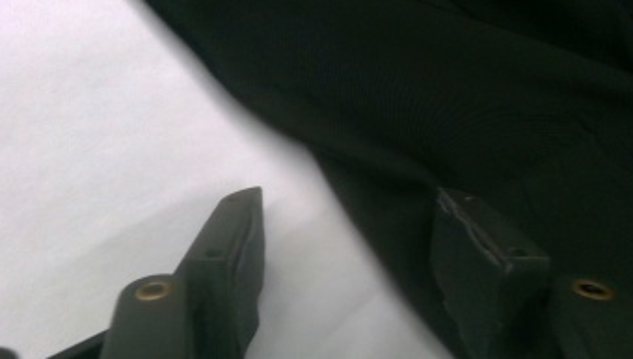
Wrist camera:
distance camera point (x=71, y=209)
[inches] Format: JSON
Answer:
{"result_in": 4.1}
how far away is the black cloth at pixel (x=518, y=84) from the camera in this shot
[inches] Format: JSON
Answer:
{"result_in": 6.7}
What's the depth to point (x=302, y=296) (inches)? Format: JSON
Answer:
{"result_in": 3.8}
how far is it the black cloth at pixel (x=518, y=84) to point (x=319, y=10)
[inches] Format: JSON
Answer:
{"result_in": 3.5}
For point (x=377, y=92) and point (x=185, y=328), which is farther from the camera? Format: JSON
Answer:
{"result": "point (x=377, y=92)"}
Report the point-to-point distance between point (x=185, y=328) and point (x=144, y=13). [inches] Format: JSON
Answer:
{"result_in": 3.9}
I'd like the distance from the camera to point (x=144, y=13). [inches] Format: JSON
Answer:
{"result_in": 4.7}
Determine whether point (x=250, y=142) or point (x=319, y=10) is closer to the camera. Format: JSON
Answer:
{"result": "point (x=250, y=142)"}
